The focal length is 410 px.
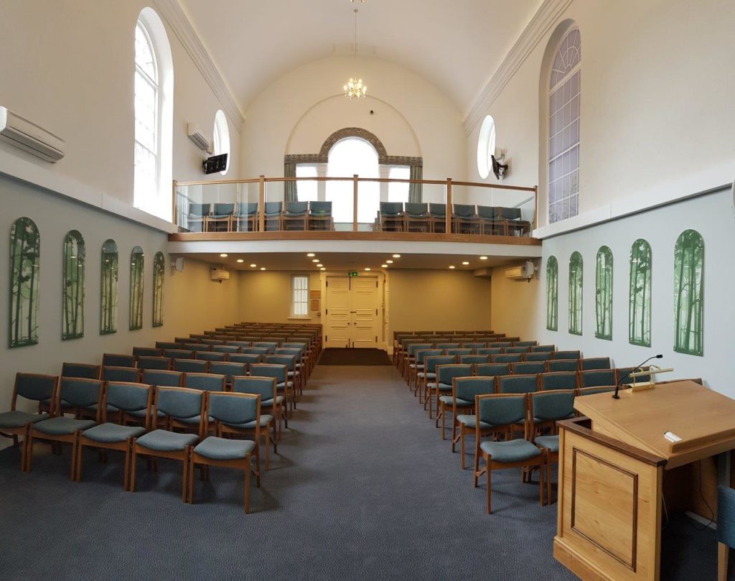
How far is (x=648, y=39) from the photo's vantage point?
556 centimetres

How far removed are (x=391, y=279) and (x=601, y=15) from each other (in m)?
7.73

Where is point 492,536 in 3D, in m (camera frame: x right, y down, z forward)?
(0.85, 1.66, 2.79)

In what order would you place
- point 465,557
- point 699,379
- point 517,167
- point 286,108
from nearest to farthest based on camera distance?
point 465,557 → point 699,379 → point 517,167 → point 286,108

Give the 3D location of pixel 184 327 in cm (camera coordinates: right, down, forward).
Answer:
(-396, 79, 893)

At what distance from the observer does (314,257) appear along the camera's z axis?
364 inches

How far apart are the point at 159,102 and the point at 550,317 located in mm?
8857

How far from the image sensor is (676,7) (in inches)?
199

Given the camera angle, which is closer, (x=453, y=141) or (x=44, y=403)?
(x=44, y=403)

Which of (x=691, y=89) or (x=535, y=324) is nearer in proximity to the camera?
(x=691, y=89)

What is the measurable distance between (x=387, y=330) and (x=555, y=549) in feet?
33.0

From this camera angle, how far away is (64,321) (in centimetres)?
530

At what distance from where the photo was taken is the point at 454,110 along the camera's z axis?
14.2 meters

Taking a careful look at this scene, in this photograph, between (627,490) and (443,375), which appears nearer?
(627,490)

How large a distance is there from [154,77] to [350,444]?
26.4 feet

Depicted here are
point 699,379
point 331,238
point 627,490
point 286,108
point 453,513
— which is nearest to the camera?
point 627,490

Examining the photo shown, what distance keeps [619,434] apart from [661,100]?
5109 mm

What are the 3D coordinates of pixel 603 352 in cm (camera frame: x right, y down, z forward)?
(361, 94, 633)

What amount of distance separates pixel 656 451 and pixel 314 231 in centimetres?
668

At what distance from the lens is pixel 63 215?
5309mm

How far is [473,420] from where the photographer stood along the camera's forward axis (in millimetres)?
3977

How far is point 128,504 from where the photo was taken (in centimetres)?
315

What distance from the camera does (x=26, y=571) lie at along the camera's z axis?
2367 millimetres
